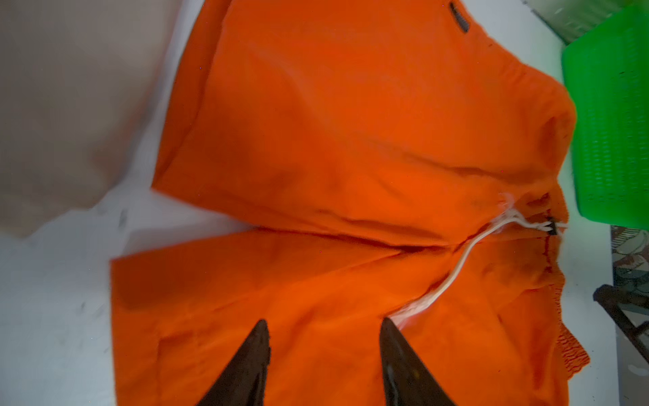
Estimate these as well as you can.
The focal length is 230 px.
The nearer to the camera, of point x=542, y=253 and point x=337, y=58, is point x=337, y=58.
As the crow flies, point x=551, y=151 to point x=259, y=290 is 17.0 inches.
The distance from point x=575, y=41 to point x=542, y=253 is 14.8 inches.
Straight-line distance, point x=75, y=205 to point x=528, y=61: 21.7 inches.
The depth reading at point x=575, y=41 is 16.1 inches.
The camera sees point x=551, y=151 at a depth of 13.0 inches.
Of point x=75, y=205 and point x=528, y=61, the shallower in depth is point x=75, y=205.
